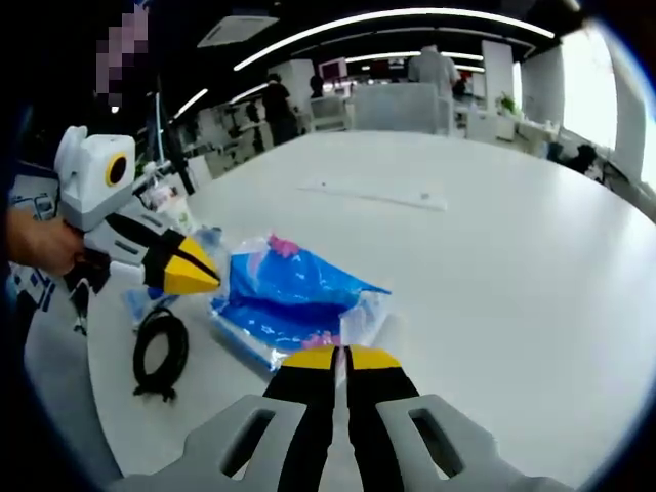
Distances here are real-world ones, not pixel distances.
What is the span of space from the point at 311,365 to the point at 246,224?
1.064 feet

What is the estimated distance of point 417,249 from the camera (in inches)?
9.66

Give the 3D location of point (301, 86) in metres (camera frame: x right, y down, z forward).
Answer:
(-0.824, -3.710, 3.874)

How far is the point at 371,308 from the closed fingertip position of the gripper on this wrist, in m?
0.028

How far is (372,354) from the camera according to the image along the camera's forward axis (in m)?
0.094

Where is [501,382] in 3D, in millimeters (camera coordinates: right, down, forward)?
(130, 106, 111)

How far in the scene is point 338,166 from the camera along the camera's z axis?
50.8cm

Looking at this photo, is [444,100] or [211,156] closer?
[444,100]

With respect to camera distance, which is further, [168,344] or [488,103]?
[488,103]

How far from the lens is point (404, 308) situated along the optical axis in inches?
7.46

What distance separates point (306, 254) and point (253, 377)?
12.1cm

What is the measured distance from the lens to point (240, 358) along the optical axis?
17.0cm

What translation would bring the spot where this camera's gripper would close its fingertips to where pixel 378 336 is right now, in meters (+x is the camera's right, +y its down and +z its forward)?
(0.023, 0.018, 0.044)

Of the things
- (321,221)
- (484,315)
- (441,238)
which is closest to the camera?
(484,315)

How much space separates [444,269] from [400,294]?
0.199 feet

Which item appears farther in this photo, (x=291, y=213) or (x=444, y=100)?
(x=444, y=100)

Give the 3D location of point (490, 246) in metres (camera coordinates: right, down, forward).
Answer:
(0.192, -0.004, 0.226)

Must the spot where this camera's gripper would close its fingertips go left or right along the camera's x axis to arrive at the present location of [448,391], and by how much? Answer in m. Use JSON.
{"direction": "right", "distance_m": 0.071}

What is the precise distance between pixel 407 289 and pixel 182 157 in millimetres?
884

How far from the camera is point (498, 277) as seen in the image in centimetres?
18.9

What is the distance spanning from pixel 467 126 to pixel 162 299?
119.90 inches

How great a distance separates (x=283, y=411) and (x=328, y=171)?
1.632 feet

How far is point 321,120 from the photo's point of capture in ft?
8.205

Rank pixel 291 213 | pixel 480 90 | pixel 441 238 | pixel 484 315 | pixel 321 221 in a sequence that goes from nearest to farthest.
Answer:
pixel 484 315 < pixel 441 238 < pixel 321 221 < pixel 291 213 < pixel 480 90

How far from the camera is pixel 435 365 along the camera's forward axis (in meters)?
0.142

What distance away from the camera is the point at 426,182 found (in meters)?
0.376

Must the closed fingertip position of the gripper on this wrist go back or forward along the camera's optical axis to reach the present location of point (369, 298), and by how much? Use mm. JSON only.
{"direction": "forward", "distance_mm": 23}
